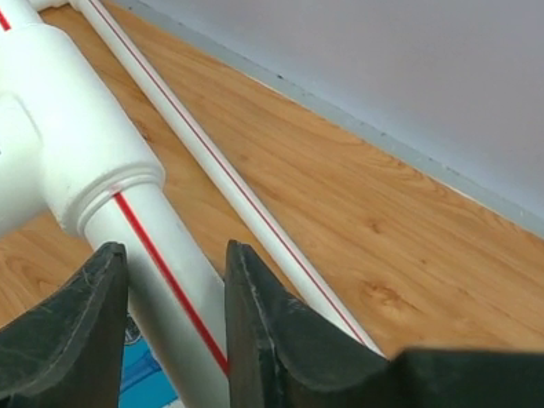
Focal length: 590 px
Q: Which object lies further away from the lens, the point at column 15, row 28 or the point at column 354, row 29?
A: the point at column 354, row 29
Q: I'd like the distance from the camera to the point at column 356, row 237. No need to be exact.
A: 61 centimetres
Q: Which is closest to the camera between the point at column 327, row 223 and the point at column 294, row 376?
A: the point at column 294, row 376
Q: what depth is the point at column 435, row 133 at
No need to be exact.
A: 66 centimetres
